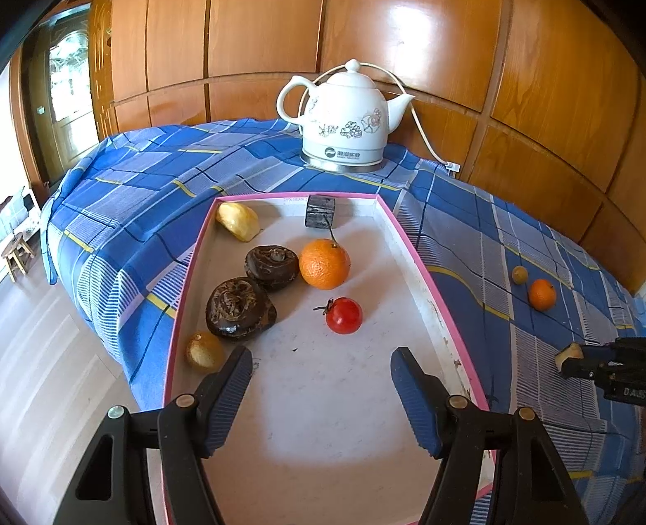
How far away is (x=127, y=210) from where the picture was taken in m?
0.297

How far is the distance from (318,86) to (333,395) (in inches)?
17.33

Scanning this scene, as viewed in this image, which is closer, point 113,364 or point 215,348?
point 215,348

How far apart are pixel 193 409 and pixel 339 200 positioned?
0.847ft

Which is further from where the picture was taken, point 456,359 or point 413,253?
point 413,253

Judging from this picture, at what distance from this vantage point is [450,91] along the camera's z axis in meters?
0.397

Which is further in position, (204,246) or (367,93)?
(367,93)

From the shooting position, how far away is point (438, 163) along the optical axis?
50.5cm

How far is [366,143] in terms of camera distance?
1.237ft

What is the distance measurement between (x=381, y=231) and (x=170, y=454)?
10.67 inches

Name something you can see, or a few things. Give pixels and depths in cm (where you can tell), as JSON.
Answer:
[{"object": "white electric kettle", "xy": [343, 118], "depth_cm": 34.8}, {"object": "red tomato", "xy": [343, 315], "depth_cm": 17.0}, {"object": "small yellow fruit", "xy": [204, 352], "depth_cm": 13.7}, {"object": "dark cube", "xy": [320, 211], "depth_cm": 25.2}, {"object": "small stool", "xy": [16, 255]}, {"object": "pink-rimmed white tray", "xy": [409, 245], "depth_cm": 22.4}]

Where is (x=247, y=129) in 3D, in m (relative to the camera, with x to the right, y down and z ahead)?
(-0.201, -0.365, 0.599)

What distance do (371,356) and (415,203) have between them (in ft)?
0.785

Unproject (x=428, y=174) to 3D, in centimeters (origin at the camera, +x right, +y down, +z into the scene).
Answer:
(20.4, -17.3, 44.4)

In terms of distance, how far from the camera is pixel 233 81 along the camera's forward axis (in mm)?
572

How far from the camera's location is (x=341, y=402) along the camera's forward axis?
144 mm

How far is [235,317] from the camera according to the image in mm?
158

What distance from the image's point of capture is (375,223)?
29.2 centimetres
